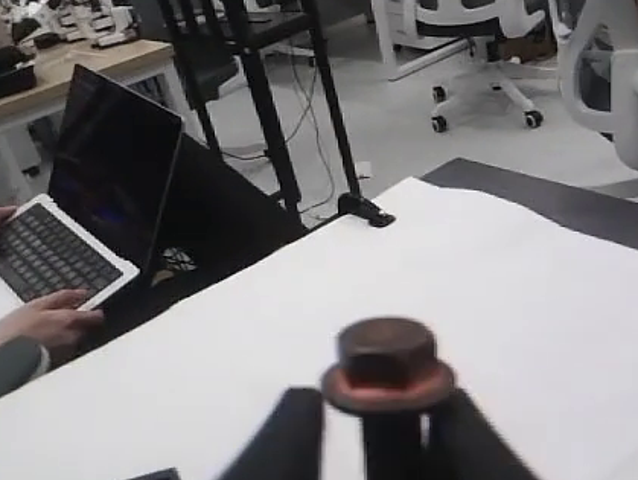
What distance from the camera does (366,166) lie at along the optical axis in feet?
9.173

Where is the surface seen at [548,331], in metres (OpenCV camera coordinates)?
(0.164, 0.065, 0.525)

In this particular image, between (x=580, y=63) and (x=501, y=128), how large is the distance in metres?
1.158

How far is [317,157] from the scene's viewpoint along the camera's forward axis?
2.868 metres

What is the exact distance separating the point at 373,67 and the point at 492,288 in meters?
3.447

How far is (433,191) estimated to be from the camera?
0.766 metres

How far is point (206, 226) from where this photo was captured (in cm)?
115.4

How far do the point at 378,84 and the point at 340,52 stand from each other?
2.443ft

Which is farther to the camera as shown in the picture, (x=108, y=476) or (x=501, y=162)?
(x=501, y=162)

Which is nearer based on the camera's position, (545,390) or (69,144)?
(545,390)

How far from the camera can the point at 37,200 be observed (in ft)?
3.922

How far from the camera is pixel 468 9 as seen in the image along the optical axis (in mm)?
2678

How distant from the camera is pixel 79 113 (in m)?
1.220

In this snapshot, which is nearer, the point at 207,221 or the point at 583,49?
the point at 207,221

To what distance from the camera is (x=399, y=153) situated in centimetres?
283.7

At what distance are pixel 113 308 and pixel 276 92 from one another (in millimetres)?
2665

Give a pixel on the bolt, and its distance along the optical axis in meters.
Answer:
(390, 364), 0.108 meters

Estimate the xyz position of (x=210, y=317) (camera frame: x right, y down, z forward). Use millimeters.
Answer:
(-93, 67, 657)
